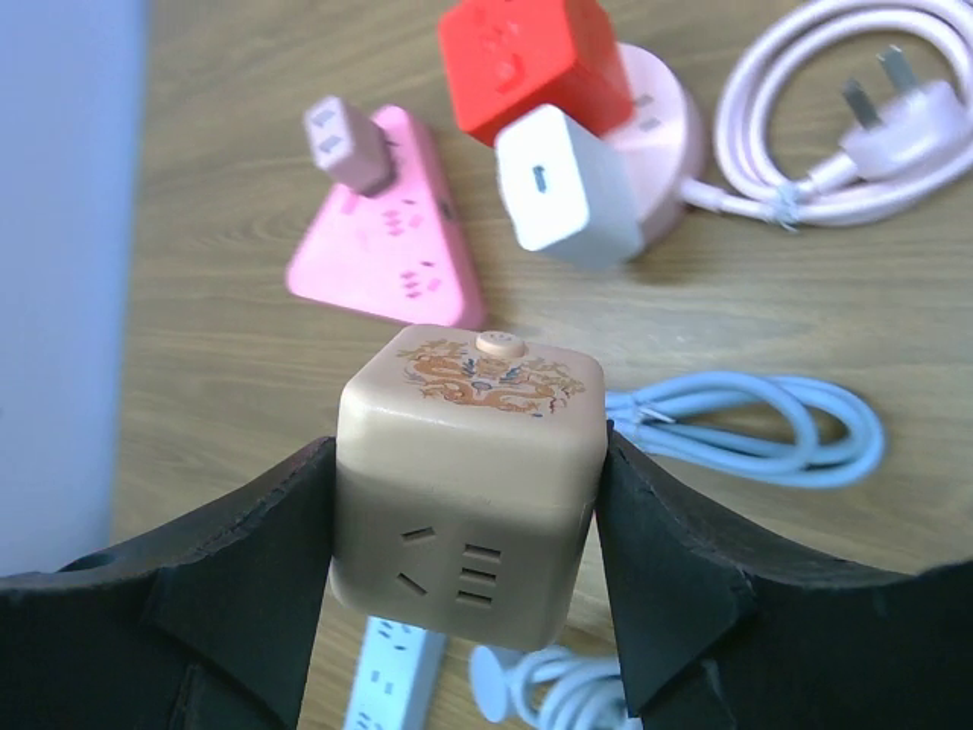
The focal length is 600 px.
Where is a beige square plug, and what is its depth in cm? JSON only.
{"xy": [475, 434], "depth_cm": 11.7}
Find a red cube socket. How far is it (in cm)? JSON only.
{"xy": [519, 57], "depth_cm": 24.0}
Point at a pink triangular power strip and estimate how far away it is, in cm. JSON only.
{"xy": [386, 254], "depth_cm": 35.5}
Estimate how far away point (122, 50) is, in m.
0.672
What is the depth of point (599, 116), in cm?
26.2
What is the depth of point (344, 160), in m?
0.325
